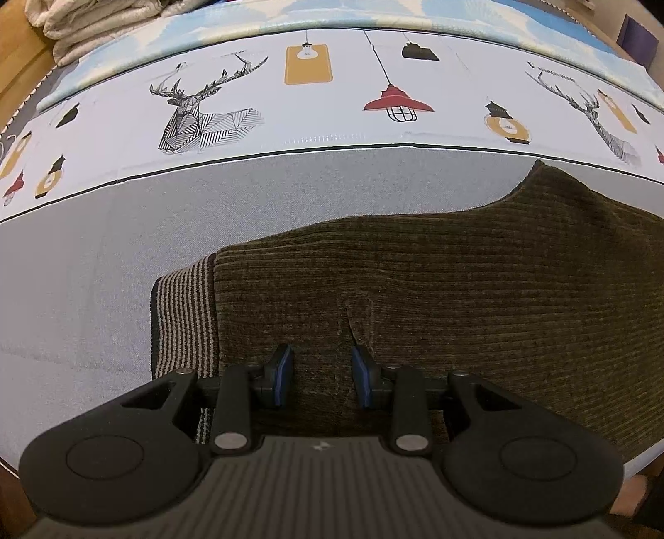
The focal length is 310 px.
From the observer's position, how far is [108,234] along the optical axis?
0.252 m

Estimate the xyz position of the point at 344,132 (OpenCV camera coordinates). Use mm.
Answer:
(20, -145, 286)

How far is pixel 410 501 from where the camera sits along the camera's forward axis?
4.4cm

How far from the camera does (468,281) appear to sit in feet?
0.598

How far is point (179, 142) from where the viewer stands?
0.971ft

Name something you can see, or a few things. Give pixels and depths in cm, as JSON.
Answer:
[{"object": "grey bed sheet", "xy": [103, 257], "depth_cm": 24.2}]

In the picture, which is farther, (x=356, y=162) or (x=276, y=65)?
(x=276, y=65)

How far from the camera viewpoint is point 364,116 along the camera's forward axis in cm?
29.6

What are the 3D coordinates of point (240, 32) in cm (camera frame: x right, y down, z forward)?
(-14.5, -43.1, 40.5)

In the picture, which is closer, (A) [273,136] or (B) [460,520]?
(B) [460,520]

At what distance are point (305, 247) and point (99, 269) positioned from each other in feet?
0.683

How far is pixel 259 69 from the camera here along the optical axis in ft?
1.141

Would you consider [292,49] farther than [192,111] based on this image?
Yes

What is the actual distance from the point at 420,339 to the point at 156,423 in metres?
0.147

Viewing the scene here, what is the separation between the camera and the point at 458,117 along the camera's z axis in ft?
0.970

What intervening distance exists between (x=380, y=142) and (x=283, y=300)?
0.643 feet

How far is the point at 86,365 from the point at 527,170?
466 mm

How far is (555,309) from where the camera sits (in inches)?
6.99
